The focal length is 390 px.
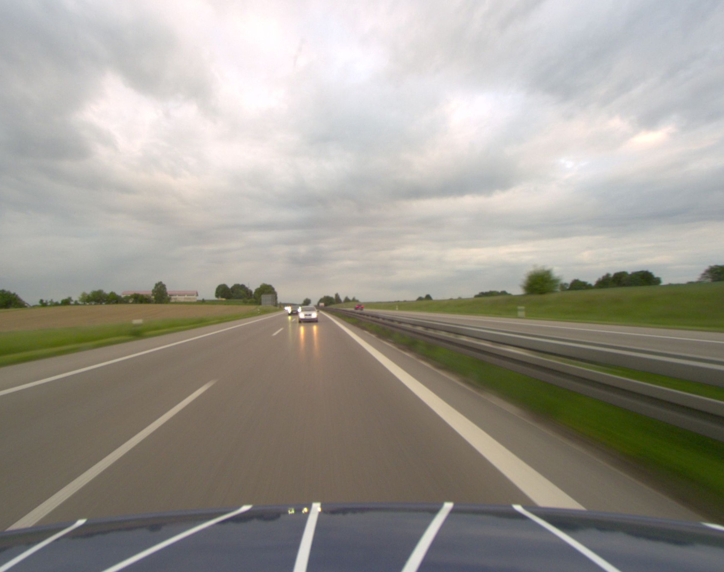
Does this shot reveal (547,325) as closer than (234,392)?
No

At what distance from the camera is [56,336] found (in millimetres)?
16807

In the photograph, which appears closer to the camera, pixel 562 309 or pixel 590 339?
pixel 590 339

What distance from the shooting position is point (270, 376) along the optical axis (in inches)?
343

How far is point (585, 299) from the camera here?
131 feet

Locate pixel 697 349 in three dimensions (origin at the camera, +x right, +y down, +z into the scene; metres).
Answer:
(11.22, 2.21, 14.67)

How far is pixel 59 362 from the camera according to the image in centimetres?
1153

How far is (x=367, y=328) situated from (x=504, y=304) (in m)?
33.5

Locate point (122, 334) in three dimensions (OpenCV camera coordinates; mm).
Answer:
(-13964, 2806, 21006)

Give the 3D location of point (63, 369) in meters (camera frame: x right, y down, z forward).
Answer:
(-8.55, 2.37, 10.10)

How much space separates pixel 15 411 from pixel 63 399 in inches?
32.1

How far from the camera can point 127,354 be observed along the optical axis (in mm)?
13239

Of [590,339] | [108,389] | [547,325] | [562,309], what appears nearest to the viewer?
[108,389]

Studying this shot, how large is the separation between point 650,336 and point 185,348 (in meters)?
20.2

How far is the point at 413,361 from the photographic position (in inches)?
423

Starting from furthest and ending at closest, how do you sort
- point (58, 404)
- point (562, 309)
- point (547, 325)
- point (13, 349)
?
point (562, 309)
point (547, 325)
point (13, 349)
point (58, 404)

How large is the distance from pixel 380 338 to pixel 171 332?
46.3ft

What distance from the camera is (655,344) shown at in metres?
16.2

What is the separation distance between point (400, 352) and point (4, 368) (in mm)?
11865

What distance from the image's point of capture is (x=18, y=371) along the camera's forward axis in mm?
9798

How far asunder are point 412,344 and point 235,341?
8431mm

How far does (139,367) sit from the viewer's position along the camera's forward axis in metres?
10.2

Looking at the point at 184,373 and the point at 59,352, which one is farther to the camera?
the point at 59,352
